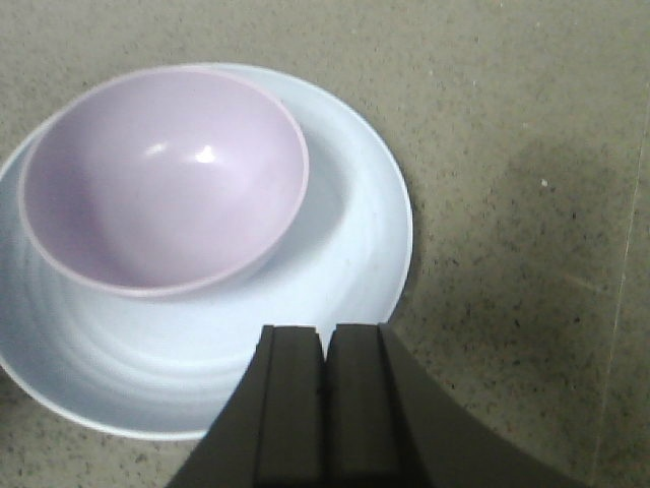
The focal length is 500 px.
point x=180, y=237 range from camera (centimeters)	28
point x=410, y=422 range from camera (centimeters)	8
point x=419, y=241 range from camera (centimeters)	29
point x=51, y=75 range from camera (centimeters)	35
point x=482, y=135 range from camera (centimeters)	34
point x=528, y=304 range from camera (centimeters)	28
